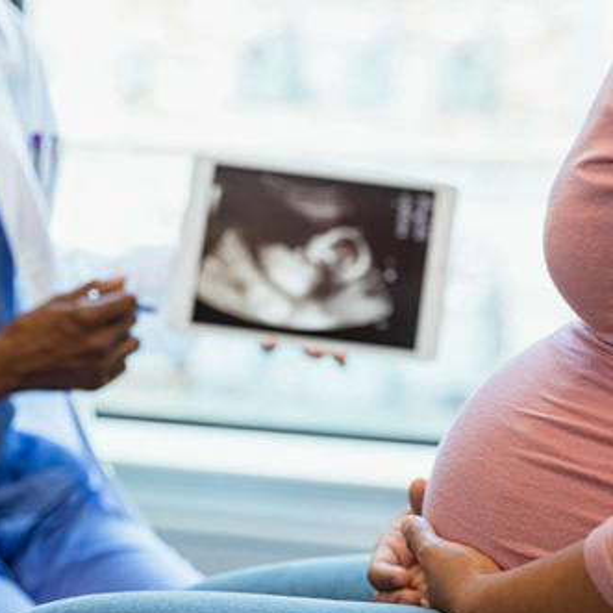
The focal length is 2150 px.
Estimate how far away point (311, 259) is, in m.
1.91
